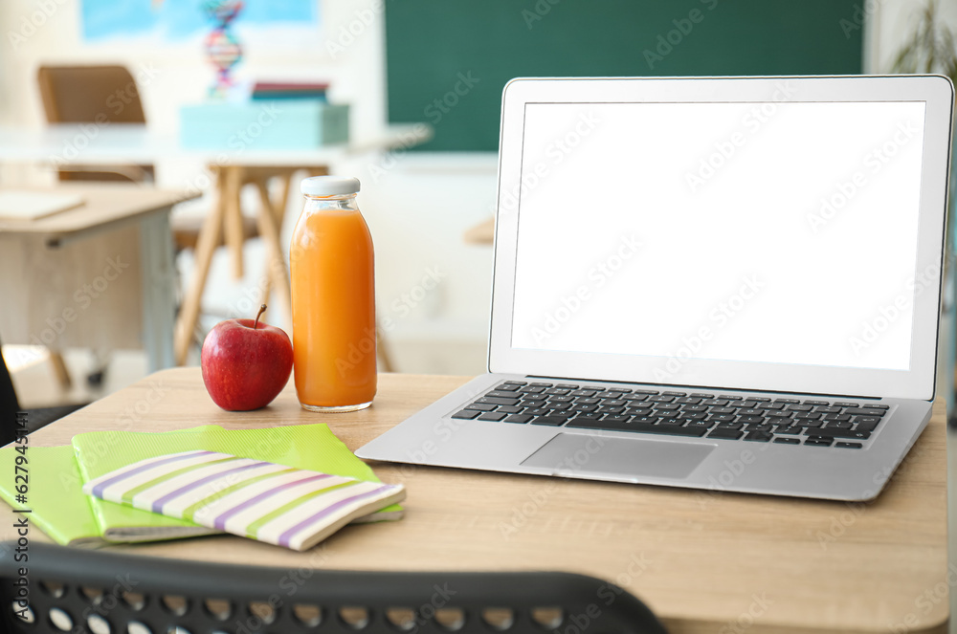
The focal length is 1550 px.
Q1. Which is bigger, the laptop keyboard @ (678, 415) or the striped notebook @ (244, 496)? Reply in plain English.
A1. Regardless of how they appear in the image, the bigger of the striped notebook @ (244, 496) and the laptop keyboard @ (678, 415) is the laptop keyboard.

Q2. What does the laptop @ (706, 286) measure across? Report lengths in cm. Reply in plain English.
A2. The laptop @ (706, 286) measures 30.4 cm across.

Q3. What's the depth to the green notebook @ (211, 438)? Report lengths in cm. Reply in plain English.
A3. Seen from the camera, the green notebook @ (211, 438) lies at a depth of 97.6 cm.

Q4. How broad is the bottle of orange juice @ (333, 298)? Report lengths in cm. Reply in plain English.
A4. The span of the bottle of orange juice @ (333, 298) from edge to edge is 5.4 cm.

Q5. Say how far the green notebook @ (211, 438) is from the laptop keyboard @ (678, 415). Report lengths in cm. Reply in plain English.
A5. The segment joining the green notebook @ (211, 438) and the laptop keyboard @ (678, 415) has a length of 29.5 cm.

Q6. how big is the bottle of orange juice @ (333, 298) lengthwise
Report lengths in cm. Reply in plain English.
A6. From one end to the other, the bottle of orange juice @ (333, 298) is roughly 15.9 cm.

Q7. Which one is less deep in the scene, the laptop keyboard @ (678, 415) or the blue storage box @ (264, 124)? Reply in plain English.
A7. Looking at the laptop keyboard @ (678, 415) and the blue storage box @ (264, 124), what sits nearer the lens is the laptop keyboard.

